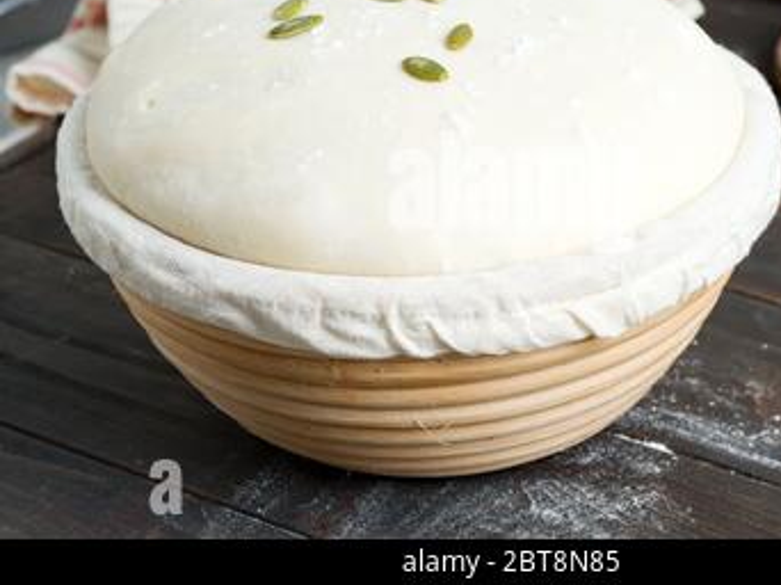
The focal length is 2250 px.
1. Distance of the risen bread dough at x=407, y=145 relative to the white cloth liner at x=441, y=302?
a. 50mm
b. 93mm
a. 50mm
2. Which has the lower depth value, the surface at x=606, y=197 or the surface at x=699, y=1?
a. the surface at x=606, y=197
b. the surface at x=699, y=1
a. the surface at x=606, y=197
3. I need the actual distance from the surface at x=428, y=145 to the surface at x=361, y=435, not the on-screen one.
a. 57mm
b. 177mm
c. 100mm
c. 100mm
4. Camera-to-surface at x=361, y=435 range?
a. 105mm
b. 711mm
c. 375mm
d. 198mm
b. 711mm
